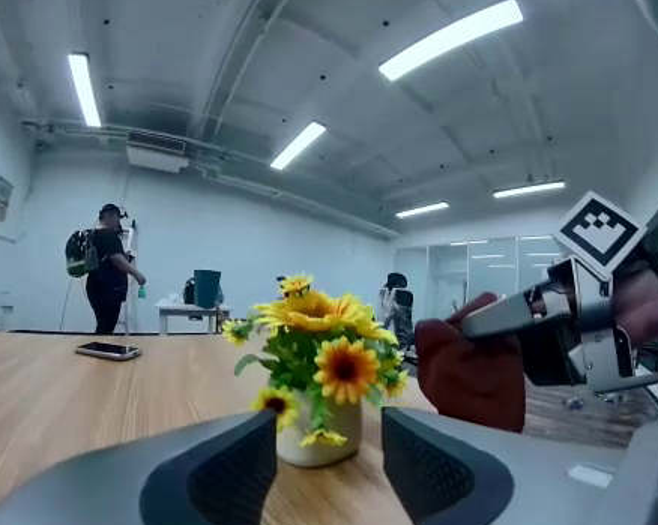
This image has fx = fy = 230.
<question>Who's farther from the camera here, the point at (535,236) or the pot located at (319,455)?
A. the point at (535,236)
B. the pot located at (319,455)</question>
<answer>A</answer>
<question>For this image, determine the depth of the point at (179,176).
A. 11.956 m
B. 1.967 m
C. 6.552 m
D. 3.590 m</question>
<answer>D</answer>
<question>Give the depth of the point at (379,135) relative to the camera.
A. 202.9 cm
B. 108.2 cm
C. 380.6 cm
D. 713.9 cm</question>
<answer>C</answer>
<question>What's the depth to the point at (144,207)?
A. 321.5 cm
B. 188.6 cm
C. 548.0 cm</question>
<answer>A</answer>
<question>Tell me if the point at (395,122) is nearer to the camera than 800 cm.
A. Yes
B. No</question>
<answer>A</answer>
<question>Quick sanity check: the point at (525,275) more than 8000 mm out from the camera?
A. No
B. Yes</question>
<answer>A</answer>
